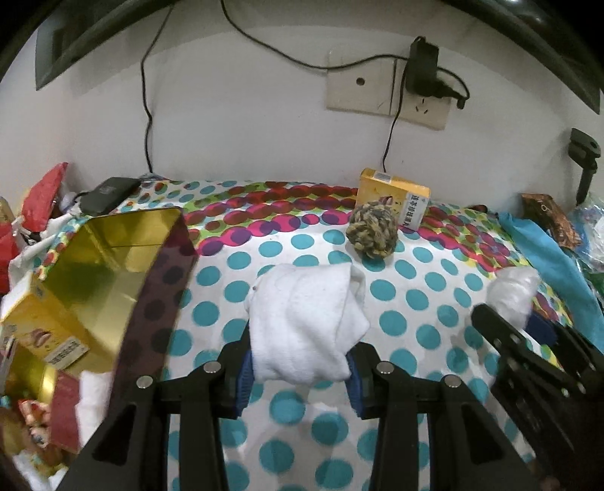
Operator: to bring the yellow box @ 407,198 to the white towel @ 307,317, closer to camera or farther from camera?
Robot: closer
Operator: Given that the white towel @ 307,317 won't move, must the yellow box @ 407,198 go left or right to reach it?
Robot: left
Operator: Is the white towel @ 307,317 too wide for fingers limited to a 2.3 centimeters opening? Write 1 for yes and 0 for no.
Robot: 1
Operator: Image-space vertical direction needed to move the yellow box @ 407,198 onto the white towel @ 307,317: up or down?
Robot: down
